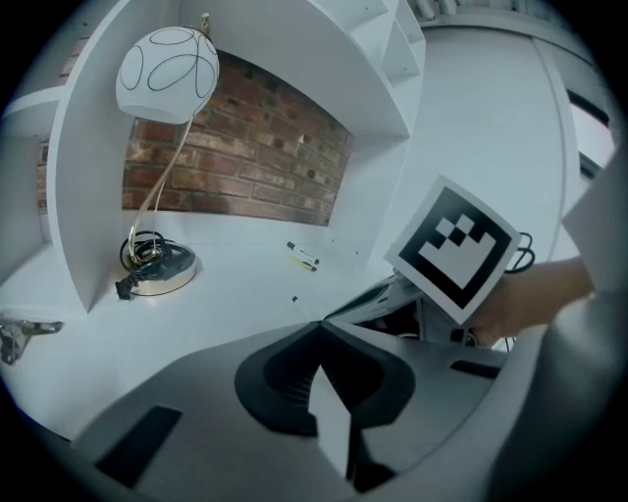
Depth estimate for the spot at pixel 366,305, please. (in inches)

5.0 in.

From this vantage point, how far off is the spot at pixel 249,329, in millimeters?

172 mm.

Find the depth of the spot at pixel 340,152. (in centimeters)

61.8 cm.

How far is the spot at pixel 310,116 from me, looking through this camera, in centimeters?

44.6 cm.

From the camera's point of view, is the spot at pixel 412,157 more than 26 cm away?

Yes.

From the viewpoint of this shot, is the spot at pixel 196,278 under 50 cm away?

Yes.

